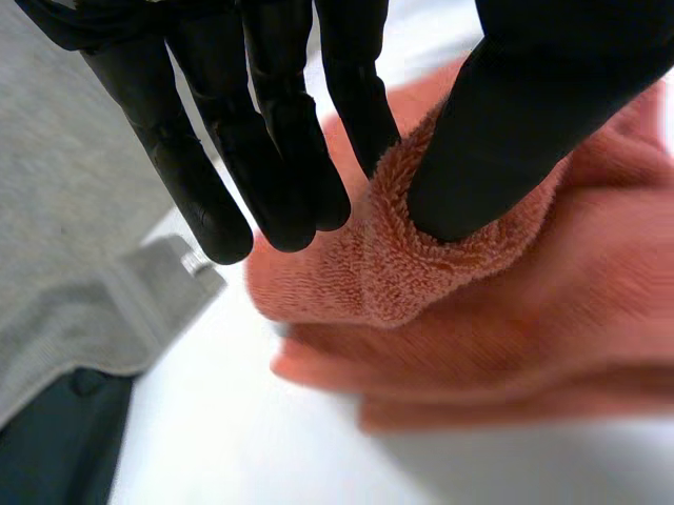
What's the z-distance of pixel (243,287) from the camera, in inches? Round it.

15

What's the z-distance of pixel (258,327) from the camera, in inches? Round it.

13

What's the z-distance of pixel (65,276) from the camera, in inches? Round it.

26

